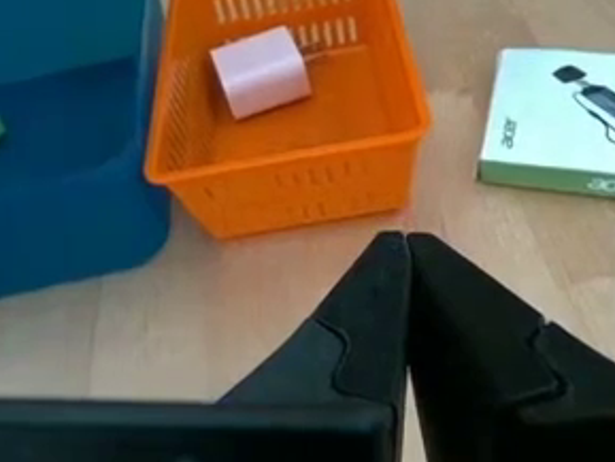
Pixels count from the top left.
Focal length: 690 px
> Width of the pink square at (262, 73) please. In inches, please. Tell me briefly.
The width across the pink square at (262, 73) works out to 2 in.
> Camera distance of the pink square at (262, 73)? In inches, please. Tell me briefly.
The z-distance from the camera to the pink square at (262, 73) is 14 in.
